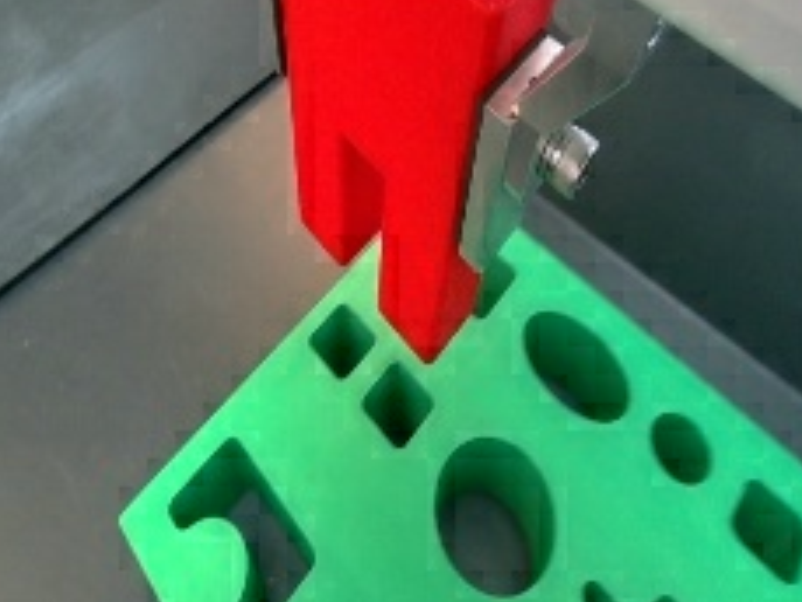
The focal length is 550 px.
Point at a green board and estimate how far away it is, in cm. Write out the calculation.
Location: (646, 512)
Opposite edges: (176, 456), (789, 456)
Size in the image = 789 - 176 = 613 px
True size ~ 28.2 cm
Depth = focal length * true size / size in the image = 550 * 28.2 / 613 = 25.3 cm
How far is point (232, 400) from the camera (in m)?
0.270
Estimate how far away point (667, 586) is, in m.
0.222
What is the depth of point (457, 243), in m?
0.140
